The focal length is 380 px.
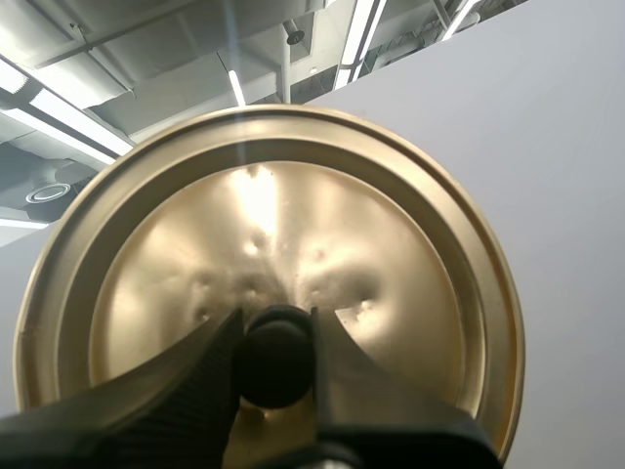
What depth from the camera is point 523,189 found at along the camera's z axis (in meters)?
0.307

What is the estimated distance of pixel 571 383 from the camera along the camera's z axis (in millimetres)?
286

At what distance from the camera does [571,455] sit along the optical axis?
0.278 m

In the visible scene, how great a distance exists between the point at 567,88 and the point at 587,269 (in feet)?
0.495

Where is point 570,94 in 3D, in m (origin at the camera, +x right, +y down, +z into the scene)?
(0.212, -0.112, 0.315)

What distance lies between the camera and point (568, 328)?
11.46 inches

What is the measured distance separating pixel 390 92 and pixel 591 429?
30.2 cm

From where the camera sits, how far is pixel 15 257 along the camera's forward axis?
266 millimetres

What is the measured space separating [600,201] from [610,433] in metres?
0.174

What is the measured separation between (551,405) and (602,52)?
0.292 meters

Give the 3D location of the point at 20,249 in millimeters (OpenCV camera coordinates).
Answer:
(-211, 15, 268)

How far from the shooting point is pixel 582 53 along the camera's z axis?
12.60 inches

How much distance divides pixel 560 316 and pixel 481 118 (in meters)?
0.169

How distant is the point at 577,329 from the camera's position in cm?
29.1

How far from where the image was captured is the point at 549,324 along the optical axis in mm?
292

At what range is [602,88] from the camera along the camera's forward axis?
1.030ft

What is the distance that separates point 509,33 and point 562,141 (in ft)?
0.340

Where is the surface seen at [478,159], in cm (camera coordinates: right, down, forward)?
(13.2, -5.7, 31.1)
